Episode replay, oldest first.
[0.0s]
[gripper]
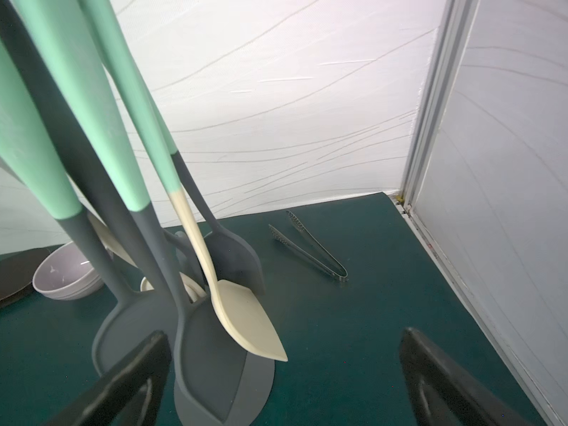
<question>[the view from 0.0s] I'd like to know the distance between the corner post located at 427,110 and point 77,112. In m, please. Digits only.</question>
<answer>0.517</answer>
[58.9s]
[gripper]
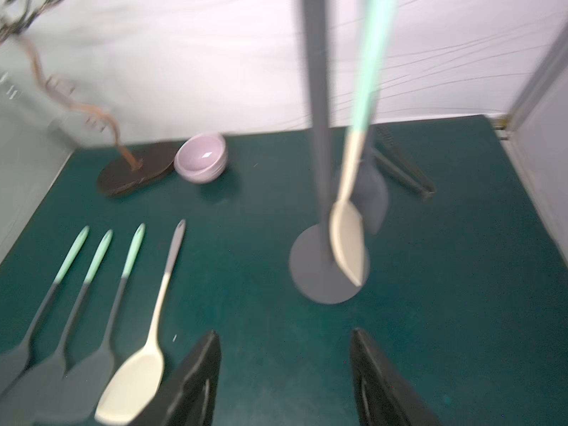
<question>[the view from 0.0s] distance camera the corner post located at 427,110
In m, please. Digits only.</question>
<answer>0.446</answer>
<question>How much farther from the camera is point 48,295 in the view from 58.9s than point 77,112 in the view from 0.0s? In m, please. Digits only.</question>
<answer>0.391</answer>
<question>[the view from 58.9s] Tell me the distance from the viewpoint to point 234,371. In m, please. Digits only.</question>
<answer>0.377</answer>
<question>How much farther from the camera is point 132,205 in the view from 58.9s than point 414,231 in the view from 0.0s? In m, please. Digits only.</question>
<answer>0.077</answer>
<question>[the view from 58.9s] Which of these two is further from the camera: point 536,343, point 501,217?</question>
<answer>point 501,217</answer>
